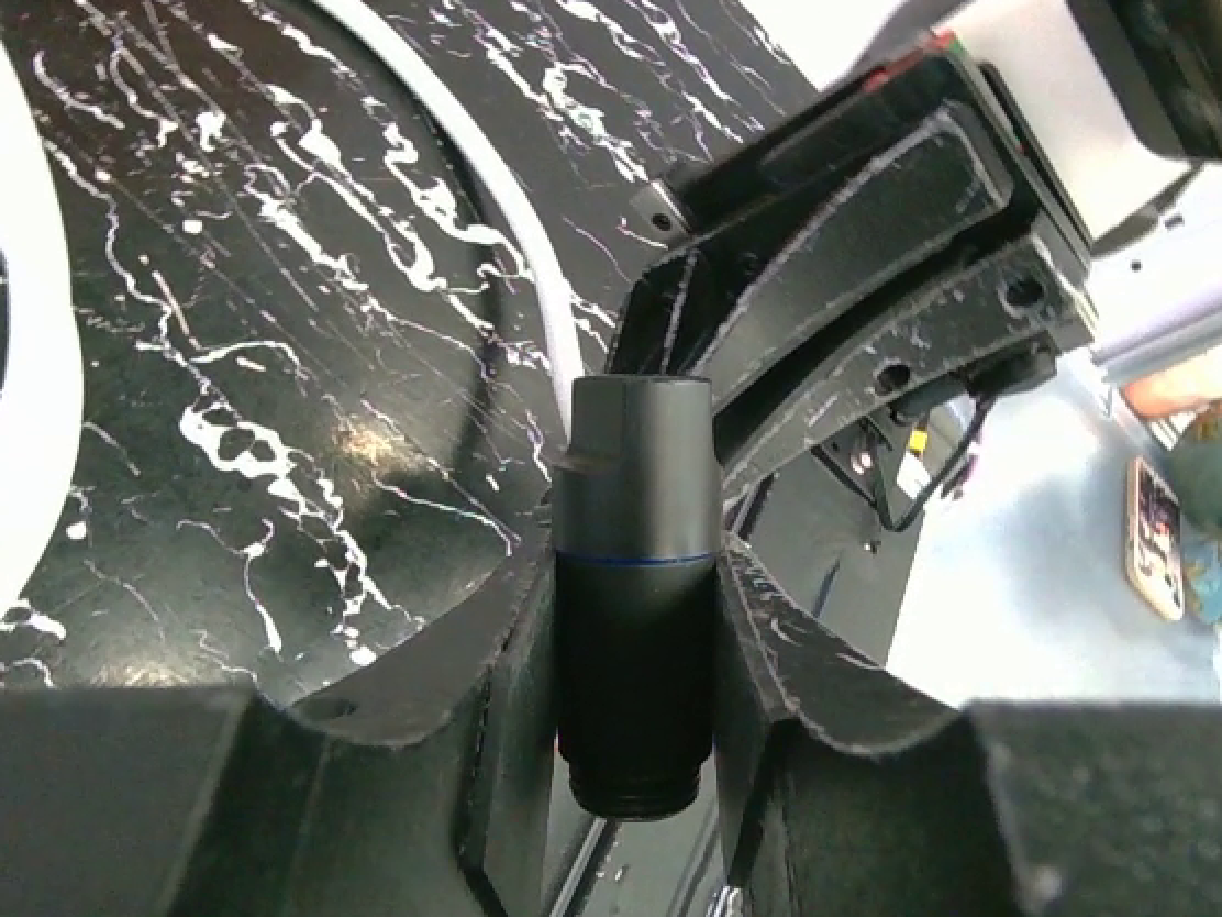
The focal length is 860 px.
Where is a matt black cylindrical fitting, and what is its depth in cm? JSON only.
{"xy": [638, 473], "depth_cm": 11.7}
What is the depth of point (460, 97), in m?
0.47
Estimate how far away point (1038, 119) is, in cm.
17.7
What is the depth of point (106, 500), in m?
0.30
